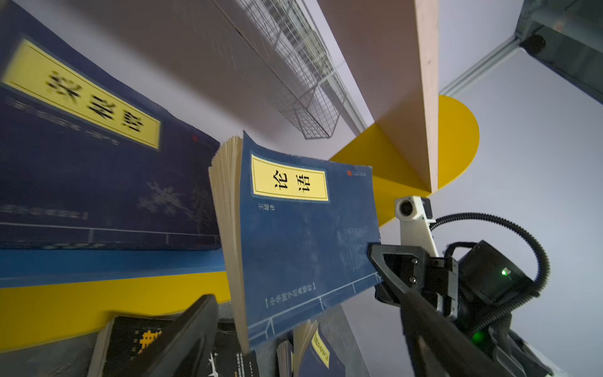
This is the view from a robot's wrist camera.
[request] After the wrist spins the camera 180 degrees about its viewing axis, where does the navy book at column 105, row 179 appear, left or right? Answer in JSON.
[reply] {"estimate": "right"}
[request] Which way, right or left, should a helper shove the navy book, as seen by the camera, so the gap between it and the gripper grows? Answer in JSON.
[reply] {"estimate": "left"}
